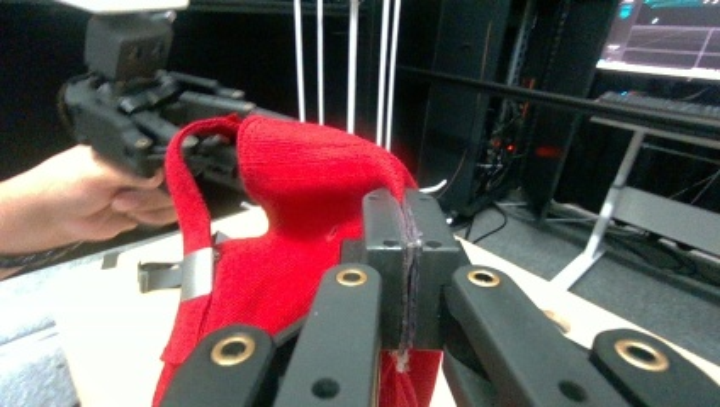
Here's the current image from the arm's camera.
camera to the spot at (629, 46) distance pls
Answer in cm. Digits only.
136.3
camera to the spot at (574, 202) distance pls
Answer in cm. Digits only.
214.1
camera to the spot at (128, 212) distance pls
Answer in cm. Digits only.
24.5
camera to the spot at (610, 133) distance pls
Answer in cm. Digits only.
191.4
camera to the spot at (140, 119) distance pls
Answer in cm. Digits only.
20.9
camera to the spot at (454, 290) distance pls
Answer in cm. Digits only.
7.1
